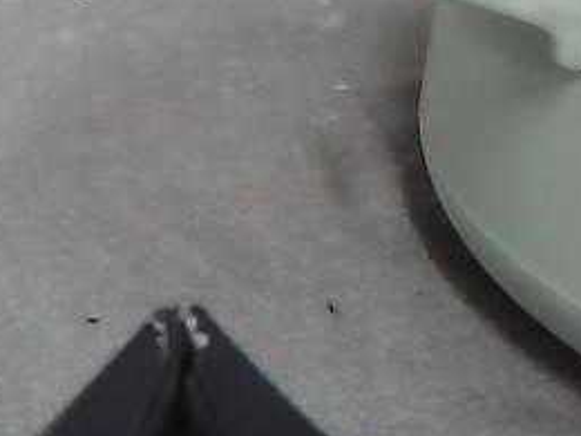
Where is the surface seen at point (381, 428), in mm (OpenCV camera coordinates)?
(23, 55, 279)

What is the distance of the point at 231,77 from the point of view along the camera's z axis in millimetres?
428

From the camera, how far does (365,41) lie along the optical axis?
0.457 m

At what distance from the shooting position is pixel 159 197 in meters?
0.357

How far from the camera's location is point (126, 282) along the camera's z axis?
32.2 cm

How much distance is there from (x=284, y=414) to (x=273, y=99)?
31.9 centimetres

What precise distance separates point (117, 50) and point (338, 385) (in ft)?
0.706

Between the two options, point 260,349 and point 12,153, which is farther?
point 12,153

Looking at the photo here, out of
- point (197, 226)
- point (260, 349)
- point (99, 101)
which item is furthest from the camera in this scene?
point (99, 101)

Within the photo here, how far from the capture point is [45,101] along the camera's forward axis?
1.339 ft

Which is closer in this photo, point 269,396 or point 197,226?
point 269,396

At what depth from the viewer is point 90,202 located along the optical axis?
35.4cm

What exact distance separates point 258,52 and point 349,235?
134mm

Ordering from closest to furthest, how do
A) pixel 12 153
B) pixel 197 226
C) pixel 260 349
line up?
pixel 260 349
pixel 197 226
pixel 12 153

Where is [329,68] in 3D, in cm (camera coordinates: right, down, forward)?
(1.7, -6.4, 43.5)

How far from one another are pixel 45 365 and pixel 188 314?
0.046 meters

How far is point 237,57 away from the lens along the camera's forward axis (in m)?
0.442

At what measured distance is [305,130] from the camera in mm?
395

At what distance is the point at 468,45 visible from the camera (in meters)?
0.282

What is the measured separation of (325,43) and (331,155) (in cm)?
9.0

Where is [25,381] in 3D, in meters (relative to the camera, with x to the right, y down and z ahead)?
(-0.075, 0.046, 0.286)

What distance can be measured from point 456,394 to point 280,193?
0.104 m

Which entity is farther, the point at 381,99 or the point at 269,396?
the point at 381,99
